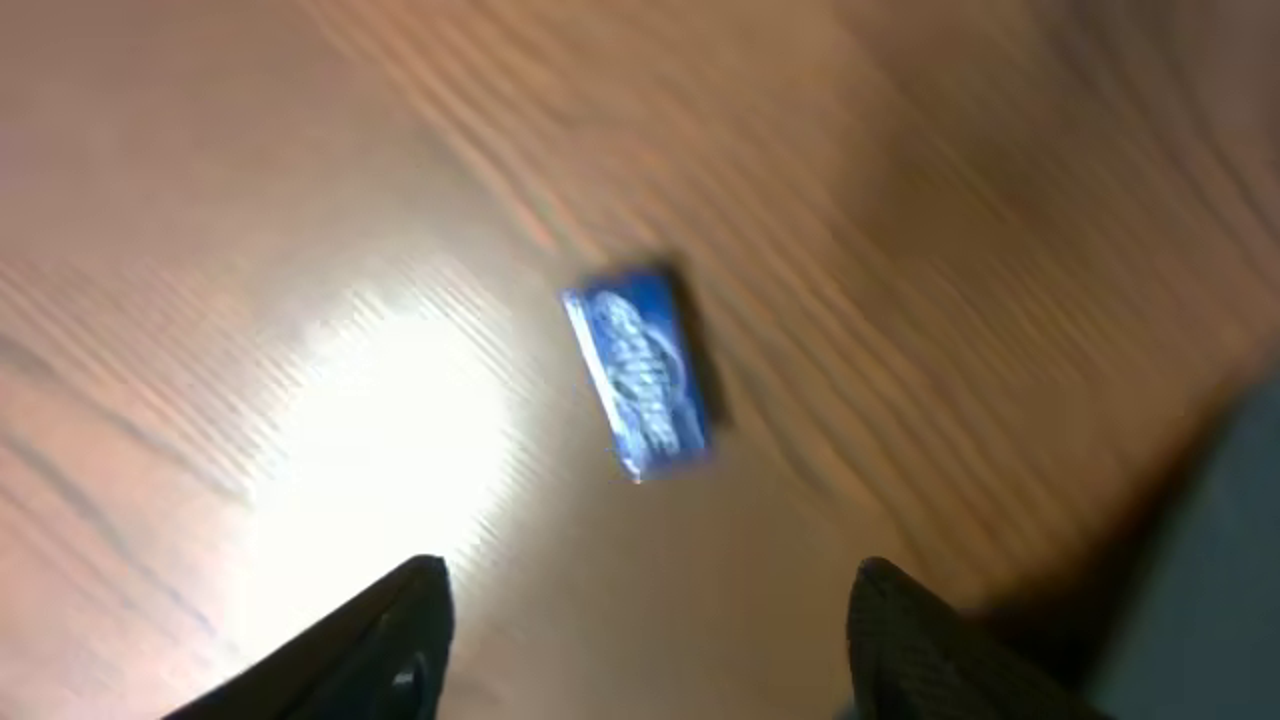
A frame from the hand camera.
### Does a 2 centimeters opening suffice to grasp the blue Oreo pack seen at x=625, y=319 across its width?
no

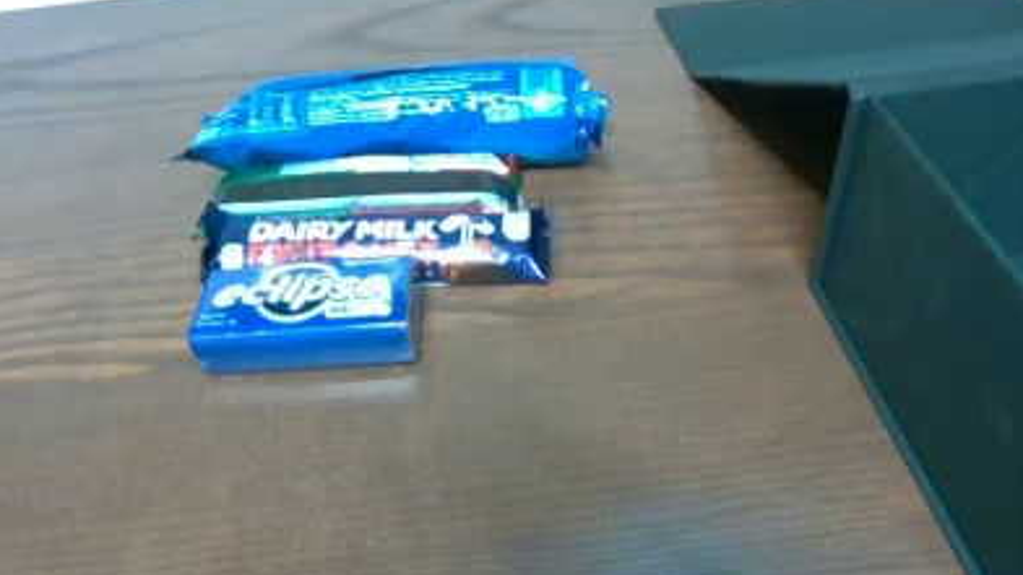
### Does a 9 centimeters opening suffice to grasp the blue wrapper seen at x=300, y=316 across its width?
yes

